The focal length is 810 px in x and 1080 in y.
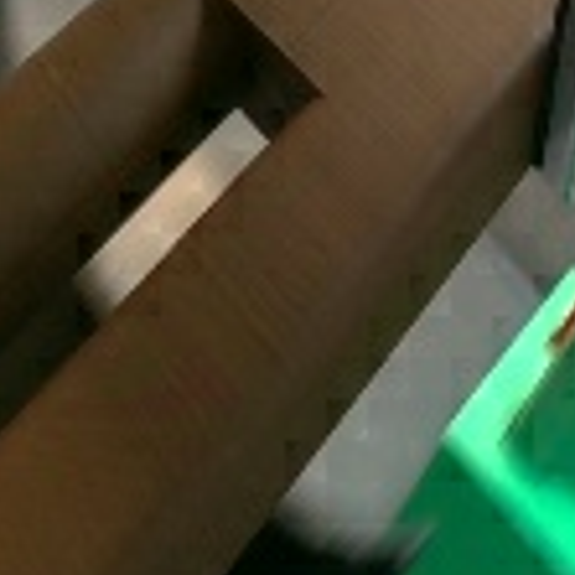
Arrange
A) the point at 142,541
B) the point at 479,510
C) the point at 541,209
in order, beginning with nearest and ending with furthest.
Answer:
the point at 142,541 → the point at 479,510 → the point at 541,209

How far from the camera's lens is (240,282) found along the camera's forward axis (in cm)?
10.7

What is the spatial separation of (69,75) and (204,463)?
0.052 metres

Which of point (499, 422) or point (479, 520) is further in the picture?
point (499, 422)

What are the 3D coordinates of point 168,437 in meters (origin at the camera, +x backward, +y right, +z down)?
(-0.102, -0.014, 0.013)

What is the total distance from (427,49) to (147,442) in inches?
2.22

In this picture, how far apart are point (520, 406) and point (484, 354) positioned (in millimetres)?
180

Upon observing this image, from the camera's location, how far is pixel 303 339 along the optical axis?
0.104 metres

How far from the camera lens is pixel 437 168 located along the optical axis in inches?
4.32

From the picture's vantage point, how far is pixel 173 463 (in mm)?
101

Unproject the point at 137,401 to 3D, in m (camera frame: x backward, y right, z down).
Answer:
(-0.104, -0.018, 0.010)

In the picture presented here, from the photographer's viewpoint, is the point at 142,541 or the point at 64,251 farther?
the point at 64,251

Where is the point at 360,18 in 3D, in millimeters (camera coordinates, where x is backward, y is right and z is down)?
(-120, 11, -31)

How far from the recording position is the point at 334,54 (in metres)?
0.118

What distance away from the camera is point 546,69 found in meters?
0.120

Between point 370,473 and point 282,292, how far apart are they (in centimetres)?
18.4

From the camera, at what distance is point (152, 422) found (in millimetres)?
103

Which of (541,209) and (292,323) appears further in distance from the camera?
(541,209)

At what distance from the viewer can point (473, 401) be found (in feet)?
0.763

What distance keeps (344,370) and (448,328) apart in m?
0.296

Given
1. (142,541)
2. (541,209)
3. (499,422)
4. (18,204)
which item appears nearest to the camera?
(142,541)

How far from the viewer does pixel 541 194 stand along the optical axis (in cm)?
52.4

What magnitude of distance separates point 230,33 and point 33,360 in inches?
2.47
